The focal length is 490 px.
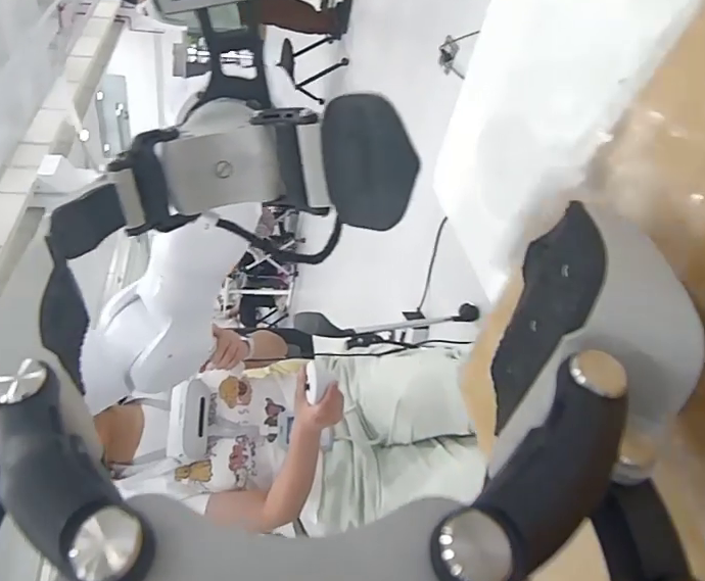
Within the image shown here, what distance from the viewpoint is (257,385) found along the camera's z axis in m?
1.132

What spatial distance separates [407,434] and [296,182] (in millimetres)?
814

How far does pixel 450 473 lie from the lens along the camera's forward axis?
88.5cm

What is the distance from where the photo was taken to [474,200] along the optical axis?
0.620 feet

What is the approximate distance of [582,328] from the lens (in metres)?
0.080

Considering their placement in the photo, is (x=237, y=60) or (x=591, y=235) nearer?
(x=591, y=235)

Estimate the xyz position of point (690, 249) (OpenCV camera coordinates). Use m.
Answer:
(0.071, -0.008, 0.107)

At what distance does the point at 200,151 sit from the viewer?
218mm

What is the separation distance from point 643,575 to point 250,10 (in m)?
0.271

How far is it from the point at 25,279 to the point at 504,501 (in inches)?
3.91

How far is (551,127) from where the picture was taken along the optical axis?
5.61 inches

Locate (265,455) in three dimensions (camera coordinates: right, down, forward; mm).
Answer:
(-193, 349, 1077)

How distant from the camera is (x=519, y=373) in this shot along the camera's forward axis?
0.291 feet

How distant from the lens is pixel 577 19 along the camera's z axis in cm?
12.5

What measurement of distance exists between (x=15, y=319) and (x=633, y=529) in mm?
113

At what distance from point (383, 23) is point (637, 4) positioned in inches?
104.64

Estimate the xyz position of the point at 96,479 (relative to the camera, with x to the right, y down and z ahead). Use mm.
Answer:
(-35, 26, 68)

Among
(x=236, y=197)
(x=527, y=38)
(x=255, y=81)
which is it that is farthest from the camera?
(x=255, y=81)

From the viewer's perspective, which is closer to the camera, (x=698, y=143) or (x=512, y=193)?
(x=698, y=143)

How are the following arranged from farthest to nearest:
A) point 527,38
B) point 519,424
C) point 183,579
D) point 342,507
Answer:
1. point 342,507
2. point 527,38
3. point 519,424
4. point 183,579

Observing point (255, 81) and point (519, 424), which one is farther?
point (255, 81)

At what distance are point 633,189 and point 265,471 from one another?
1.074 meters

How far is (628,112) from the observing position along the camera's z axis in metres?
0.116
